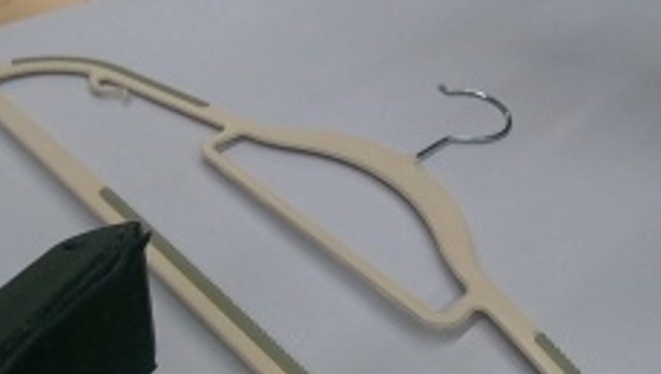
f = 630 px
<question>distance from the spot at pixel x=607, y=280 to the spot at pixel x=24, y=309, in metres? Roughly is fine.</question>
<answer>About 0.24 metres.</answer>
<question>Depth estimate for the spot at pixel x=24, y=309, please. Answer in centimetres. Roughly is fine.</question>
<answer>About 7 centimetres.</answer>
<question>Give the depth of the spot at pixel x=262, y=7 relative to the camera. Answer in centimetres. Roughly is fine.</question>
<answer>About 43 centimetres.</answer>
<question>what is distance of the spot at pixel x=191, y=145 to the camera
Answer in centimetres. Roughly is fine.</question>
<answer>About 32 centimetres.</answer>
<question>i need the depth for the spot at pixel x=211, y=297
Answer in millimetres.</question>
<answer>About 243 millimetres.</answer>
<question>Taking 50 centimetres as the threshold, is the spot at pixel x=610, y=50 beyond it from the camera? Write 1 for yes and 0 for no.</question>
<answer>0</answer>
